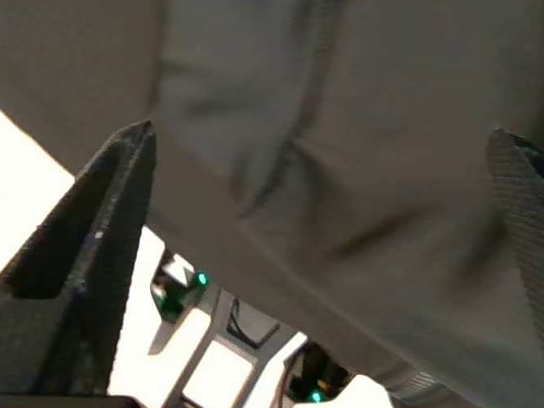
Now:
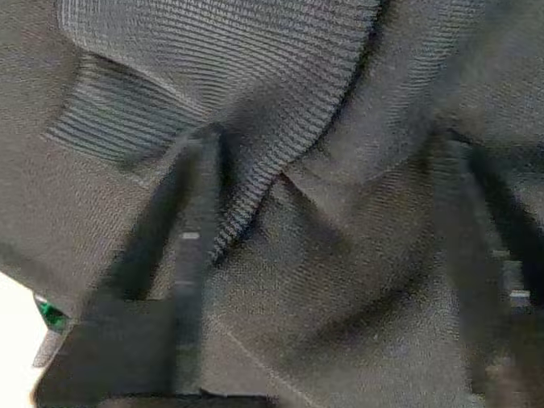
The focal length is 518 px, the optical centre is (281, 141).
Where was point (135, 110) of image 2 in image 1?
[212, 88]
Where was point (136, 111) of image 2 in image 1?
[213, 89]
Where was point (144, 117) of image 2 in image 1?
[217, 92]
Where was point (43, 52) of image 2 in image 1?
[162, 57]
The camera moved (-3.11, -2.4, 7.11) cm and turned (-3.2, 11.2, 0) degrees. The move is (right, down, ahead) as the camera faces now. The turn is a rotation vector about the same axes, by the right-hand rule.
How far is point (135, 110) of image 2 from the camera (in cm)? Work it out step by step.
In image 1: (212, 88)
Lens distortion: small
Corrected for the turn = (212, 88) rotated by (3.2, -11.2, 0) degrees = (104, 55)
Shift in y = 55 - 110 = -55 px
Pixels from centre = 55 - 141 = -86 px
Depth = (focal length * move down - pixels from centre * move ahead) / shift = (518 * (-2.4) - (-86) * 7.11) / (-55) = (-1243.2 - (-611.46)) / (-55) = -631.74 / (-55) = 11.5 cm
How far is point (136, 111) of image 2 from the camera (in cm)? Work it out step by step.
In image 1: (213, 89)
Lens distortion: small
Corrected for the turn = (213, 89) rotated by (3.2, -11.2, 0) degrees = (105, 56)
Shift in y = 56 - 111 = -55 px
Pixels from centre = 56 - 141 = -85 px
Depth = (focal length * move down - pixels from centre * move ahead) / shift = (518 * (-2.4) - (-85) * 7.11) / (-55) = (-1243.2 - (-604.35)) / (-55) = -638.85 / (-55) = 11.6 cm
